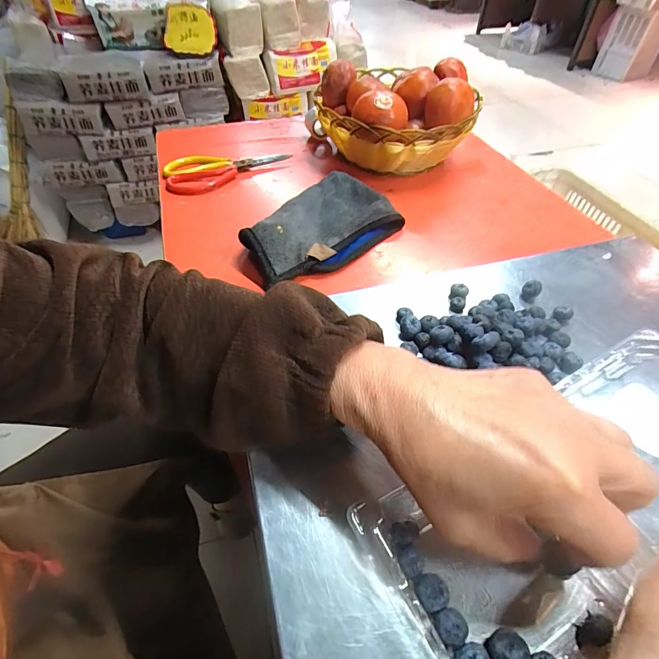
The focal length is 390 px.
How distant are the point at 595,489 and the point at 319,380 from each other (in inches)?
5.20

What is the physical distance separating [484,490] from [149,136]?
6.069 feet

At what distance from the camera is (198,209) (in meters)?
0.58

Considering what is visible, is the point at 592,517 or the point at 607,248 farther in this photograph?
the point at 607,248

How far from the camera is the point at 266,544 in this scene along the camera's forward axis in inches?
8.86

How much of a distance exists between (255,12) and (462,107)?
147.8 cm

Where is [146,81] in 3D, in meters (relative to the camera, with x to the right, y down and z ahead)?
(-0.658, -0.890, 1.393)

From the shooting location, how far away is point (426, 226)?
54.2cm

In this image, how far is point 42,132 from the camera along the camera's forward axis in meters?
1.42

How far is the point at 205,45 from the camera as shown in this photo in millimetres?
1537

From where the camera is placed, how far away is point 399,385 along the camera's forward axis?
202 millimetres

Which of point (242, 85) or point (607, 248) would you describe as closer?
point (607, 248)

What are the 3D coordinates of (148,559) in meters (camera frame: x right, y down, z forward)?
(-0.235, 0.299, 0.504)

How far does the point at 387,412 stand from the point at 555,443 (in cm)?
7.5

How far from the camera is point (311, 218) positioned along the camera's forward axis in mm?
511

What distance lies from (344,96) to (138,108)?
3.759 feet

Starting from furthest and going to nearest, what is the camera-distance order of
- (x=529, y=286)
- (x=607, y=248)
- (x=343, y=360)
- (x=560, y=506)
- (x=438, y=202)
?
(x=438, y=202) → (x=607, y=248) → (x=529, y=286) → (x=343, y=360) → (x=560, y=506)

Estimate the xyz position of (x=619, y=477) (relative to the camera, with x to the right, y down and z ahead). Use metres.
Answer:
(0.130, 0.066, 0.174)

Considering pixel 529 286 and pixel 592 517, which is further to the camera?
pixel 529 286

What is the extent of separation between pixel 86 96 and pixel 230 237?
1.27 m

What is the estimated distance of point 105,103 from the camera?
54.94 inches

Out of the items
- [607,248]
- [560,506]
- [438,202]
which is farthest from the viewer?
[438,202]

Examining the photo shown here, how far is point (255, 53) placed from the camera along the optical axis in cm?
157.8
